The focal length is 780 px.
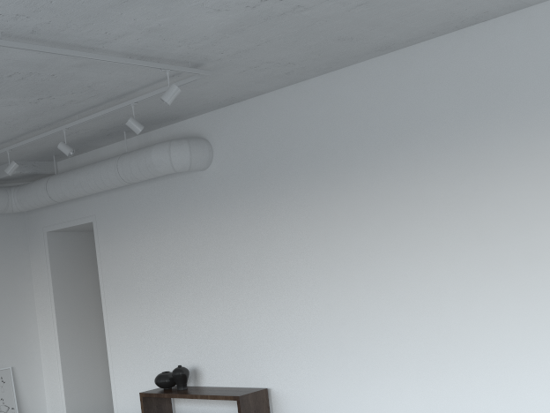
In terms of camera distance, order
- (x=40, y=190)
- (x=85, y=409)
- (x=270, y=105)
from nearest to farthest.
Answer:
1. (x=270, y=105)
2. (x=40, y=190)
3. (x=85, y=409)

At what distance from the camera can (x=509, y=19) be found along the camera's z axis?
5.58 meters

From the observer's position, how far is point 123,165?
7601 millimetres

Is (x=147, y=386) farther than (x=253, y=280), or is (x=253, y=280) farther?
(x=147, y=386)

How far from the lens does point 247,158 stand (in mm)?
7146

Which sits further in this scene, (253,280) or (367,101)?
(253,280)

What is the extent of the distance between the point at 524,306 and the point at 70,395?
5786mm

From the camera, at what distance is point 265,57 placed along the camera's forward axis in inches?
230

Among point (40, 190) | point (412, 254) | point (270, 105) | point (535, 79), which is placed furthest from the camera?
point (40, 190)

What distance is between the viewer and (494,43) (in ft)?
18.5

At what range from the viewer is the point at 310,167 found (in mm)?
6684

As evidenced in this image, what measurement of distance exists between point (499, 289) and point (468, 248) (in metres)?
0.36

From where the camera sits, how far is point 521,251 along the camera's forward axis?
553 cm

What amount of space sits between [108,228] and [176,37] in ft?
12.6

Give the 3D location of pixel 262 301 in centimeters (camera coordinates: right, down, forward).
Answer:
(-12, 86, 706)

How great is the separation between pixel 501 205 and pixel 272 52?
1.94 m

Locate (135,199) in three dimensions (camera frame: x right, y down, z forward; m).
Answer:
(-1.47, -0.07, 8.17)

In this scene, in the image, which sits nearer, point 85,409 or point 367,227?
point 367,227

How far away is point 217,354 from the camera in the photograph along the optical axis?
7.44m

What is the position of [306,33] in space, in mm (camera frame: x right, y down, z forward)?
(205, -1160, 5364)

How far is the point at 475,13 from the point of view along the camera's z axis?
215 inches

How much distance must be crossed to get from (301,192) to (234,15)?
227 cm

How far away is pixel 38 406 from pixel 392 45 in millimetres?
6172
